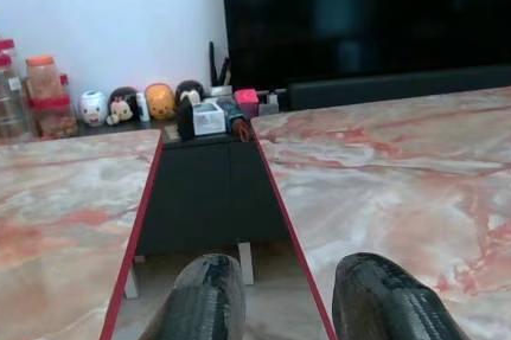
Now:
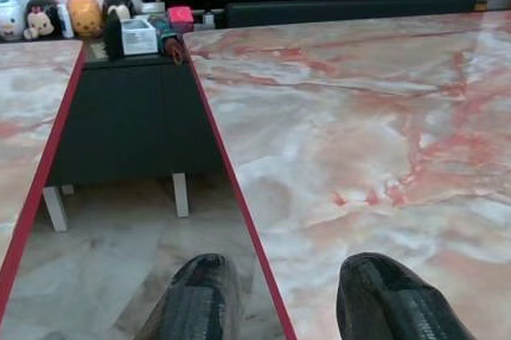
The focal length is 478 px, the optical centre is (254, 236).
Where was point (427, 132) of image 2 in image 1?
[495, 213]
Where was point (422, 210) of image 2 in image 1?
[496, 296]
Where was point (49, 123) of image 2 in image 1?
[133, 211]
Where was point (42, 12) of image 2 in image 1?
[123, 100]
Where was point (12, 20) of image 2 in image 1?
[97, 109]
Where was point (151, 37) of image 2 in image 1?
[219, 118]
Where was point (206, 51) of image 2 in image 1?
[273, 135]
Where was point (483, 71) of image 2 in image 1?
out of view
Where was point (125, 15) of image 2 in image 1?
[196, 100]
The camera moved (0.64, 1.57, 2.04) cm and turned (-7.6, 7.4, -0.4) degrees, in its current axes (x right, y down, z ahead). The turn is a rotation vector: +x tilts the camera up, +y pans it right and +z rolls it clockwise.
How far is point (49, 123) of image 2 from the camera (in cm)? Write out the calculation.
Match in image 1: (133, 211)
Lens distortion: small
Corrected for the turn = (133, 211) rotated by (7.6, -7.4, 0.4) degrees = (62, 143)
Shift in y = 143 - 123 = 20 px
Pixels from centre = 143 - 236 = -93 px
Depth = (focal length · move down - pixels from centre · move ahead) / shift = (478 · 1.57 - (-93) · 2.04) / 20 = (750.46 - (-189.72)) / 20 = 940.18 / 20 = 47.0 cm
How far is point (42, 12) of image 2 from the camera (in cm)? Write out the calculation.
Match in image 1: (123, 100)
Lens distortion: small
Corrected for the turn = (123, 100) rotated by (7.6, -7.4, 0.4) degrees = (46, 19)
Shift in y = 19 - 12 = 7 px, too small to triangulate
Depth by eye ≈ 134.9 cm
